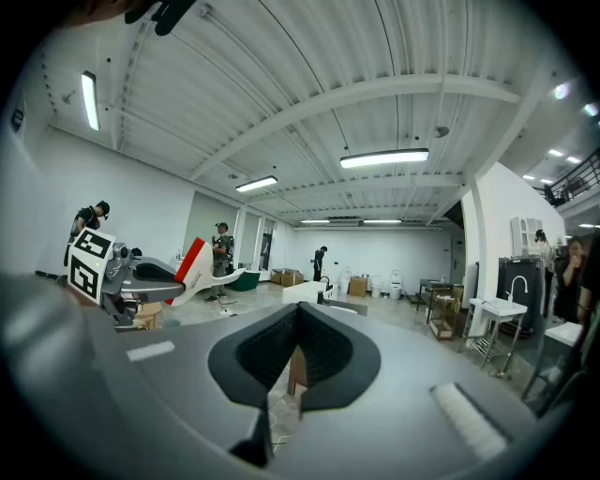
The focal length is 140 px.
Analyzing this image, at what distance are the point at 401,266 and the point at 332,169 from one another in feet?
15.29

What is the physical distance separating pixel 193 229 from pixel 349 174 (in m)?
4.20

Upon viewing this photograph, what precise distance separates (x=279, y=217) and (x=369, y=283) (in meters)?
4.70

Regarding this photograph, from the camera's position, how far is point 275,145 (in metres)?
2.13

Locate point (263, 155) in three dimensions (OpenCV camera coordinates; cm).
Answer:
(-66.7, -151.9, 238.7)

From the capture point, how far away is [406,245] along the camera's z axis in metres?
4.77

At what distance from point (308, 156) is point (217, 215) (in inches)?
131.28

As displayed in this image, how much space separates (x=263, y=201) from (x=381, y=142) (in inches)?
136.51

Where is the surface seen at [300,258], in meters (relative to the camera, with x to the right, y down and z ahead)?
(0.033, 1.063, 6.916)

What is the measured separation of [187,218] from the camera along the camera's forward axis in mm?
3240

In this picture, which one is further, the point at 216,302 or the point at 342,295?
the point at 342,295

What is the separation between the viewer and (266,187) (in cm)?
367.6

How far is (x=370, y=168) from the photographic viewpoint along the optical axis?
238.3 cm

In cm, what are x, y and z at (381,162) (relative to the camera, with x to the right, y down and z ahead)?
(113.6, -103.7, 169.4)

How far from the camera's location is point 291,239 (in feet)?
23.25

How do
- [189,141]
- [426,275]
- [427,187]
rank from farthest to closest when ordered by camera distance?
[426,275] → [427,187] → [189,141]

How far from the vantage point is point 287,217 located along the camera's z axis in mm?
5938

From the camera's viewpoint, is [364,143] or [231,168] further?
[231,168]

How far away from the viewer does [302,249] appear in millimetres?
6899

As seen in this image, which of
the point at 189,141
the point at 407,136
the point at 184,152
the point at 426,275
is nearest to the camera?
the point at 407,136

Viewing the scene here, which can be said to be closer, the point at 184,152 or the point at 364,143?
the point at 364,143

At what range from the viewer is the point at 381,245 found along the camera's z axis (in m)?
5.25

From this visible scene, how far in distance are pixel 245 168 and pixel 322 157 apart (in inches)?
67.68
